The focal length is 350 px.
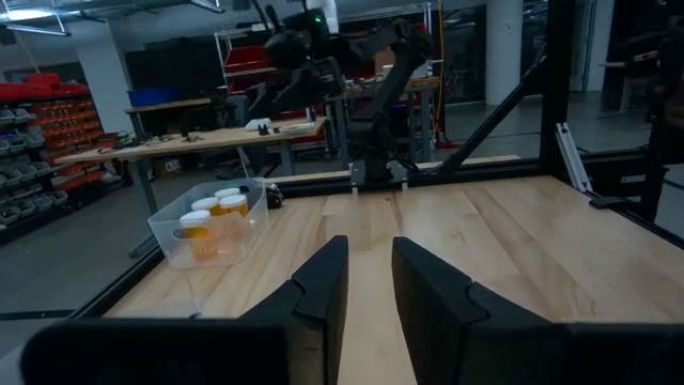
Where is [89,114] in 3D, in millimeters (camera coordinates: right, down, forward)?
(-3477, -1100, 4658)

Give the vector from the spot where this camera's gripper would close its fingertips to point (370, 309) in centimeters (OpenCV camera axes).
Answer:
(1.8, 10.7, 27.4)

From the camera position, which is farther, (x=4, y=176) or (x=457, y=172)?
(x=4, y=176)

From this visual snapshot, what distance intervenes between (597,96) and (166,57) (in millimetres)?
6026

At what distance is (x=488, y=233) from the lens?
51.8cm

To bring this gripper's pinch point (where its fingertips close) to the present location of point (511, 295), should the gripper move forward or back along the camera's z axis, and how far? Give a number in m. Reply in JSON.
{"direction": "forward", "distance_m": 0.271}

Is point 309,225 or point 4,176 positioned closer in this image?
point 309,225

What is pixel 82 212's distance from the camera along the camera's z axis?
3969 mm

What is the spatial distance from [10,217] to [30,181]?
507 mm

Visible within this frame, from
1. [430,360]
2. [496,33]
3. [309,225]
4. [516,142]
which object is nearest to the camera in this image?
[430,360]

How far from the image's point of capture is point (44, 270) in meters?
2.67

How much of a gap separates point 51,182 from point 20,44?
1.96 m

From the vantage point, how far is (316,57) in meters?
0.58

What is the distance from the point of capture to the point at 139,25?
478.6 cm

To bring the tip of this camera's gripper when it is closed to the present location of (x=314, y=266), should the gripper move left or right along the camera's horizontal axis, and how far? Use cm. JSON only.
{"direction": "left", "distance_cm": 1.7}

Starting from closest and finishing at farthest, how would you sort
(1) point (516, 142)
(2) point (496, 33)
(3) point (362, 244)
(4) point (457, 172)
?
1. (3) point (362, 244)
2. (4) point (457, 172)
3. (1) point (516, 142)
4. (2) point (496, 33)

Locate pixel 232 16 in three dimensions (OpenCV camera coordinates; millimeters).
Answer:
(-1524, -2431, 4659)

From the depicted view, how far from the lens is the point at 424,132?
2573 millimetres

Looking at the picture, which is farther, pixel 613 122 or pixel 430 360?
pixel 613 122

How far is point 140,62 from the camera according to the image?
4.71m

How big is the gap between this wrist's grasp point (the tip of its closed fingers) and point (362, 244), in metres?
0.43

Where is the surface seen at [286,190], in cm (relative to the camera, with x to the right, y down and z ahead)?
(-13.0, -1.1, 78.2)

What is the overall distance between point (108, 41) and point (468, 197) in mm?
5855

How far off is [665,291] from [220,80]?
505.1 centimetres

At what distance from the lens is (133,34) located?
15.822ft

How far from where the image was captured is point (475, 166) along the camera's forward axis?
29.73 inches

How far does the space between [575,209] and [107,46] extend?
6019mm
